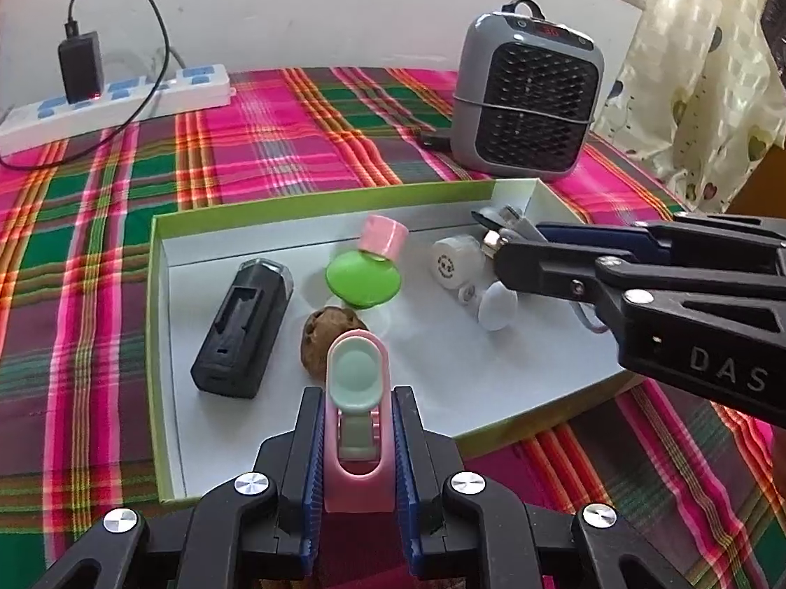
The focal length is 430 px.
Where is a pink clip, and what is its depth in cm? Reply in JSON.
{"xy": [355, 485], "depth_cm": 9.5}
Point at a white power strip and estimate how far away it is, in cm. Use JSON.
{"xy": [36, 125], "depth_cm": 30.8}
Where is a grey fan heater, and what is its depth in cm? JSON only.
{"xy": [530, 75], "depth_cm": 26.4}
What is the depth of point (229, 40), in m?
0.476
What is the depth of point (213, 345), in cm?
16.8
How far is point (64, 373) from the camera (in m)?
0.168
